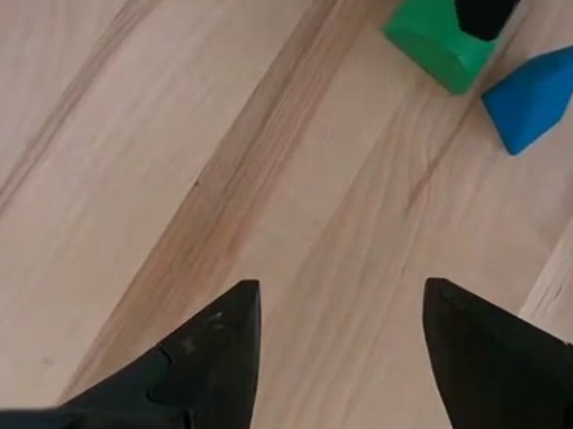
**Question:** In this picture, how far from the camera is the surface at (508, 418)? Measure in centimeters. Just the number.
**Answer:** 7.1

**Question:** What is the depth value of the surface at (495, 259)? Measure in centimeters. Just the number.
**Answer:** 20.3

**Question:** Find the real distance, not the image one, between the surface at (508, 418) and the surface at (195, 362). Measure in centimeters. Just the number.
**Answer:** 4.4

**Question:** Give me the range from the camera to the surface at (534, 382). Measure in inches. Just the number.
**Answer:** 2.5

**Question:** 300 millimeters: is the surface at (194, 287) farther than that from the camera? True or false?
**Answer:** False.

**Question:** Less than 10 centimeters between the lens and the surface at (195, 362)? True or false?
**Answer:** True.

